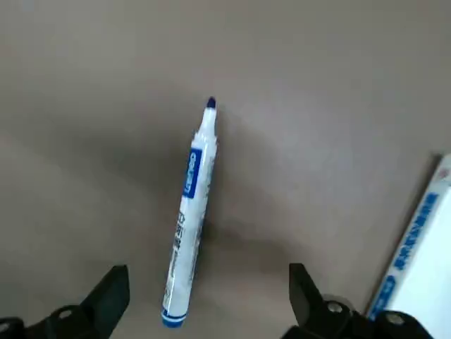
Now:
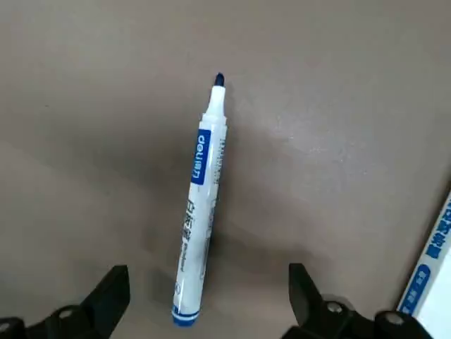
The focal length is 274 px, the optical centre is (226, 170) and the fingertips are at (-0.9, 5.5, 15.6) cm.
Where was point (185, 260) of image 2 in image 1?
[175, 267]
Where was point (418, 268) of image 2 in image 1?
[386, 277]
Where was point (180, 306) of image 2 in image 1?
[169, 309]
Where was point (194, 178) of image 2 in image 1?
[186, 192]
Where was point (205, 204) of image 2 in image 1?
[194, 216]
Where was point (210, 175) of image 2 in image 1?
[200, 190]
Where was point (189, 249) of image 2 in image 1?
[178, 257]
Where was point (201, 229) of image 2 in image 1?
[191, 238]
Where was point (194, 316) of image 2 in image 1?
[182, 318]
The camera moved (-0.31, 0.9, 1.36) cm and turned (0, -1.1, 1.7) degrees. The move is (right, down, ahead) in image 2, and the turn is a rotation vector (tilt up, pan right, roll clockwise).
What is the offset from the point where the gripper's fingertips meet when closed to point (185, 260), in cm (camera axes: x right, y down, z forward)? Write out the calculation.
Match in image 1: (175, 267)
Lens distortion: small
Corrected for the turn = (175, 267) rotated by (0, 1.1, -1.7) degrees = (183, 268)
Shift in y = 268 − 260 = 8 px, too small to triangulate
Estimated depth ≈ 14.5 cm
Right of the camera = (x − centre x) × depth ÷ focal length = (185 − 226) × 14.5 ÷ 274 = -2.2 cm
Down from the camera = (y − centre y) × depth ÷ focal length = (260 − 170) × 14.5 ÷ 274 = 4.8 cm
Offset = (right, down, depth) − fingertips = (-2.2, 4.8, 14.5) − (-0.9, 5.5, 15.6) = (-1.3, -0.7, -1.1) cm
Is that point where the fingertips would close? yes
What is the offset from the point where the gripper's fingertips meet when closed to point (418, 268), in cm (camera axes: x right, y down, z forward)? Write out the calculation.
Match in image 1: (386, 277)
Lens distortion: small
Corrected for the turn = (386, 277) rotated by (0, 1.1, -1.7) degrees = (396, 273)
Shift in x = 396 − 418 = -22 px
Pixels from centre = 396 − 226 = 170 px
Depth = (focal length × move right − pixels from centre × move ahead) ÷ shift = (274 × (-0.31) − 170 × 1.36) ÷ (-22) = (-84.94 − 231.2) ÷ (-22) = -316.14 ÷ (-22) = 14.4 cm
Right of the camera = (x − centre x) × depth ÷ focal length = (418 − 226) × 14.4 ÷ 274 = 10.1 cm
Down from the camera = (y − centre y) × depth ÷ focal length = (268 − 170) × 14.4 ÷ 274 = 5.2 cm
Offset = (right, down, depth) − fingertips = (10.1, 5.2, 14.4) − (-0.9, 5.5, 15.6) = (11.0, -0.3, -1.2) cm
Is that point where the fingertips would close? no
